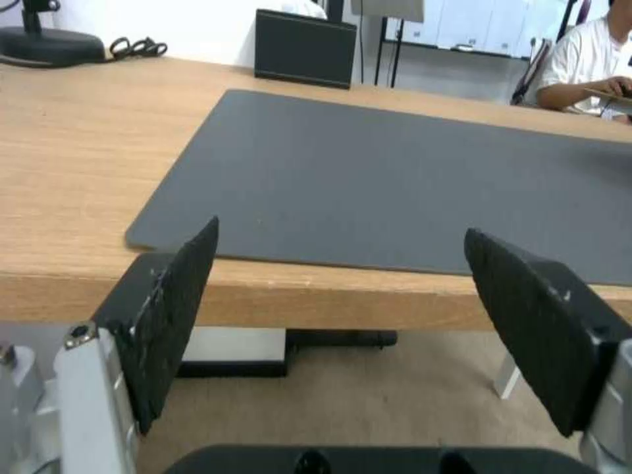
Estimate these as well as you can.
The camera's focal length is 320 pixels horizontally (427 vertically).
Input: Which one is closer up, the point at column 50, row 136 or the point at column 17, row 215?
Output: The point at column 17, row 215 is closest.
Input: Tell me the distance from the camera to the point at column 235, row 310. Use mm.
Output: It's about 180mm away.
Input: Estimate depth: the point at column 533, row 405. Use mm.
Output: I'd estimate 1182mm.
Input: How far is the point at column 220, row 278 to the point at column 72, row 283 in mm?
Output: approx 78mm
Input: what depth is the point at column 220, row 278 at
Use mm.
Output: Roughly 176mm.
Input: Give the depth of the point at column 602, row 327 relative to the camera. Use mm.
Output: 73mm or so.
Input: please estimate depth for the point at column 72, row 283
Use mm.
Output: The depth is 169mm.
